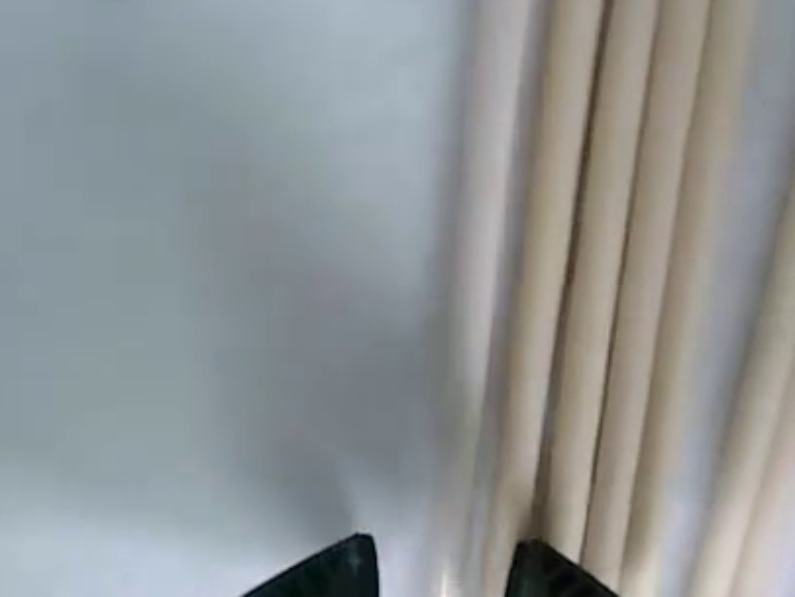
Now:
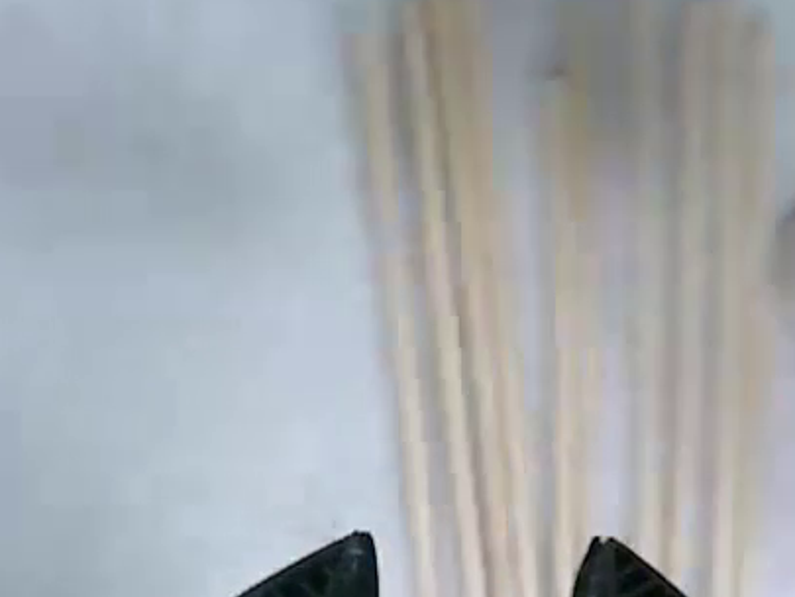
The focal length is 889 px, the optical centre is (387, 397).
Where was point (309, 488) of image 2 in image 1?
out of view
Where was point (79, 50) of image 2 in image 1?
out of view
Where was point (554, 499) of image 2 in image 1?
out of view
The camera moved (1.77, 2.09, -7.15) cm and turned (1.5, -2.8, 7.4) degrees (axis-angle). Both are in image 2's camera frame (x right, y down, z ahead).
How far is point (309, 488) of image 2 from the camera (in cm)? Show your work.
Match in image 1: out of view, so can't triangulate
Depth by eye ~ 21.4 cm
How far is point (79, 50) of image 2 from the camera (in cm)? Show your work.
Match in image 1: out of view, so can't triangulate
Depth by eye ~ 18.2 cm
